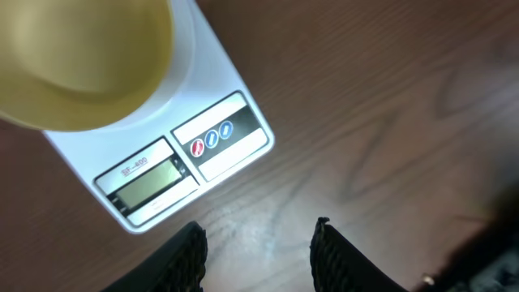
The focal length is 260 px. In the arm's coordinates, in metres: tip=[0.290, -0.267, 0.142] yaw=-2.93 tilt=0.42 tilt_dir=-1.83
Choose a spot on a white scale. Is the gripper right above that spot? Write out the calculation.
White scale: at (148, 161)
Going straight down, the gripper lands at: (228, 170)
Error right in the image ≈ -0.066 m
Error up in the image ≈ 0.009 m
Image right, in the arm's axes = (cos(yaw), sin(yaw)) = (cos(-2.93), sin(-2.93)) = (-0.978, -0.210)
Image up, in the arm's axes = (-sin(yaw), cos(yaw)) = (0.210, -0.978)
Move = error right · image right + error up · image up = -0.066 · (-0.978, -0.210) + 0.009 · (0.210, -0.978) = (0.066, 0.005) m
New position = tip + move = (0.290, -0.267) + (0.066, 0.005) = (0.356, -0.262) m
Distance to move = √(0.066² + 0.005²) = 0.066 m
Lined up (within 0.02 m)? 0.066 ≥ 0.02, so no
